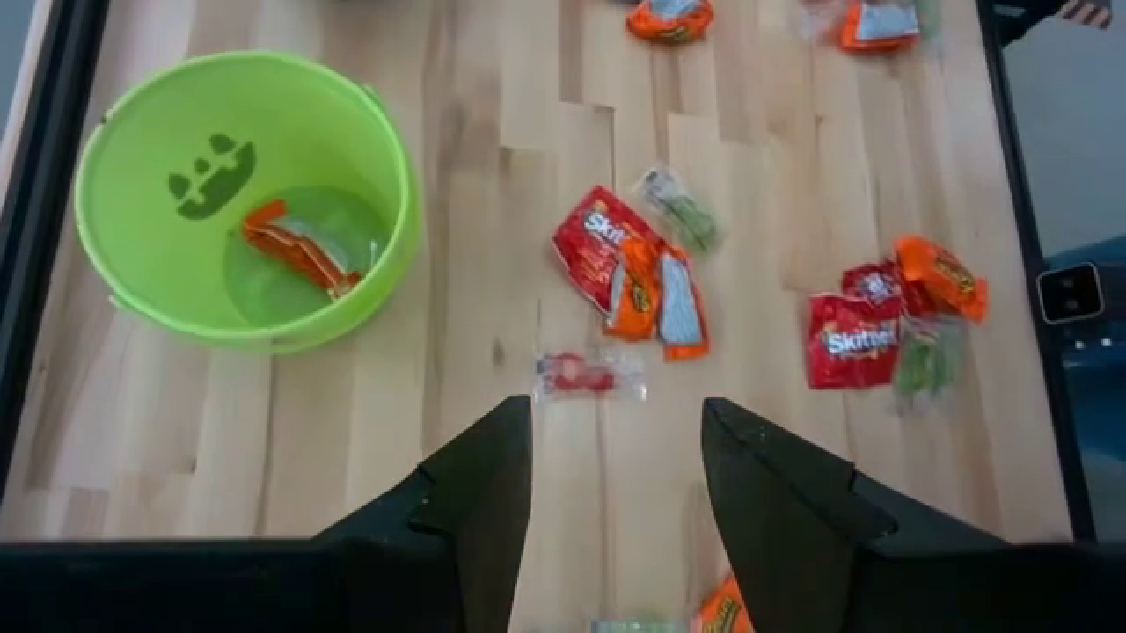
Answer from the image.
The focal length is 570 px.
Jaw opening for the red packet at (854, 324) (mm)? 70 millimeters
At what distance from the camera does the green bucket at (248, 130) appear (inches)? 12.9 inches
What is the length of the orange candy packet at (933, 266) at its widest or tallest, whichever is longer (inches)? 3.4 inches
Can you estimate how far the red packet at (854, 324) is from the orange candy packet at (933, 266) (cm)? 8.7 centimeters
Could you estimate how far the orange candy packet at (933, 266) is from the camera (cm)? 44.3 centimeters
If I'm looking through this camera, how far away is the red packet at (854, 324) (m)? 0.424 meters
